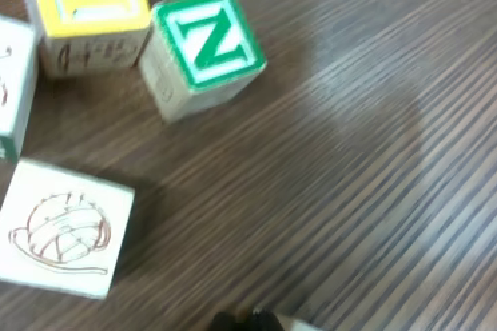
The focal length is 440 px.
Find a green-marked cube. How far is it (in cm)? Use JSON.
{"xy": [203, 58], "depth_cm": 13.4}
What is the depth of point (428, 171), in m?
0.208
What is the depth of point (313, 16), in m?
0.195
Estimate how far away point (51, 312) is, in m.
0.131
